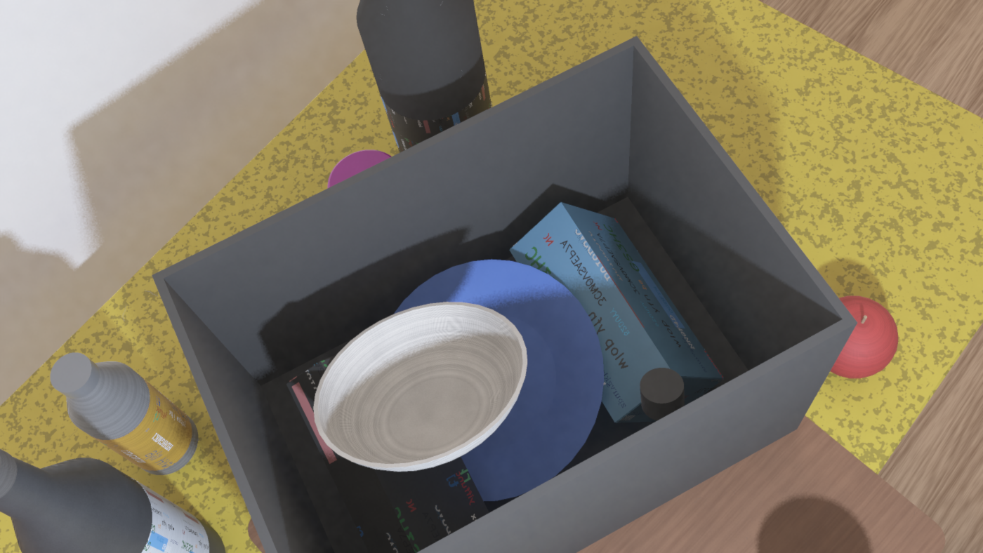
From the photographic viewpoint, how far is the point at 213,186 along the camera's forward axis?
113.9cm

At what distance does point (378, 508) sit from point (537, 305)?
0.206 meters

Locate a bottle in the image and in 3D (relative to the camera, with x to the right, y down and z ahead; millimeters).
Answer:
(125, 413), at (-270, 101, 752)

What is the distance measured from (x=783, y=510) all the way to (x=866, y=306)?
17.3 centimetres

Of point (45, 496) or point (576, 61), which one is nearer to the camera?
point (45, 496)

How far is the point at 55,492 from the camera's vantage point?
608 mm

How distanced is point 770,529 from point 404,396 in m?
0.310

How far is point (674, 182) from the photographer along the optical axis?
0.792 metres

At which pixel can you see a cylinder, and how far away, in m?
(661, 392), 0.711 m

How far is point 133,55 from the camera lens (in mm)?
937

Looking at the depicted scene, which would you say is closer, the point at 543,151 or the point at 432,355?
the point at 432,355

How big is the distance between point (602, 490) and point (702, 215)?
231 millimetres

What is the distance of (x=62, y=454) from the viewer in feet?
2.879

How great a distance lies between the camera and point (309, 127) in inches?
39.39

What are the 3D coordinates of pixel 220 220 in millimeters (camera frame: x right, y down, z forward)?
(-257, -54, 965)

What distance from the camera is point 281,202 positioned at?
3.170 feet

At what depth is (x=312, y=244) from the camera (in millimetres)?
742

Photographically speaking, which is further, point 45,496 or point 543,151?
point 543,151

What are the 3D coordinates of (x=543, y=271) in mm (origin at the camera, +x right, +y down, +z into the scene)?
(42, -4, 811)
